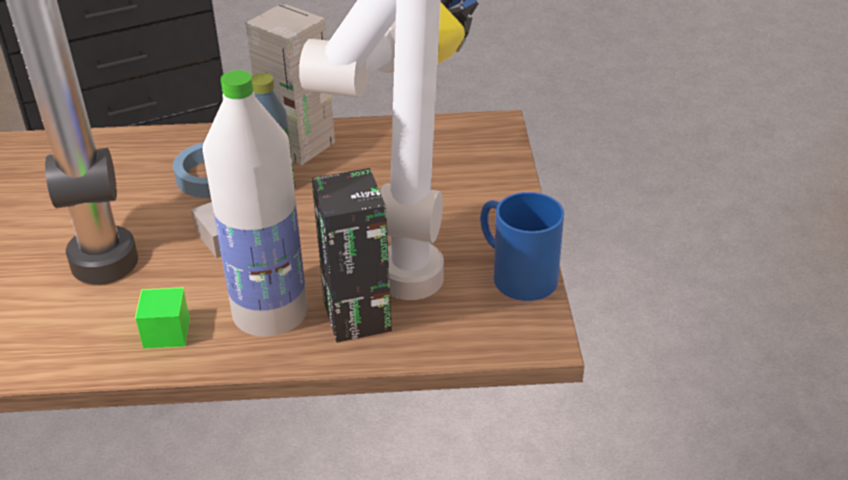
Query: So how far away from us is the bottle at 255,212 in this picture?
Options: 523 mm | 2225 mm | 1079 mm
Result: 1079 mm
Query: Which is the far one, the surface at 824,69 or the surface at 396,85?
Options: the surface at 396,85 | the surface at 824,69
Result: the surface at 824,69
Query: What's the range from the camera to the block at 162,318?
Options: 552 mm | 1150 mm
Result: 1150 mm
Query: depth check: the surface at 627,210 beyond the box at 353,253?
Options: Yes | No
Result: Yes
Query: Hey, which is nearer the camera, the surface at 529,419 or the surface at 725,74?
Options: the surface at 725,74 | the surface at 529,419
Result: the surface at 529,419
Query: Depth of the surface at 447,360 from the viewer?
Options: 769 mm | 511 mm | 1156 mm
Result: 1156 mm
